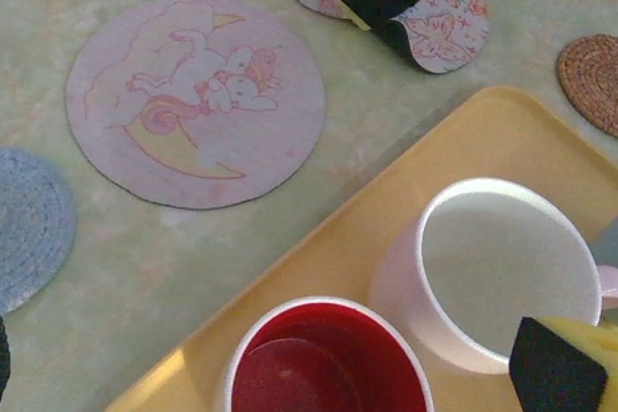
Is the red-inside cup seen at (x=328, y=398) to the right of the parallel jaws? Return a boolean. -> true
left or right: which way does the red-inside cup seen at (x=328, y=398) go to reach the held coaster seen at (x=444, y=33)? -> right
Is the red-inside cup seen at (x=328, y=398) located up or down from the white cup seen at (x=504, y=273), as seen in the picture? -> down
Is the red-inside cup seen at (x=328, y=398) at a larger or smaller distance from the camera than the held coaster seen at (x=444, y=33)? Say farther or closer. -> closer
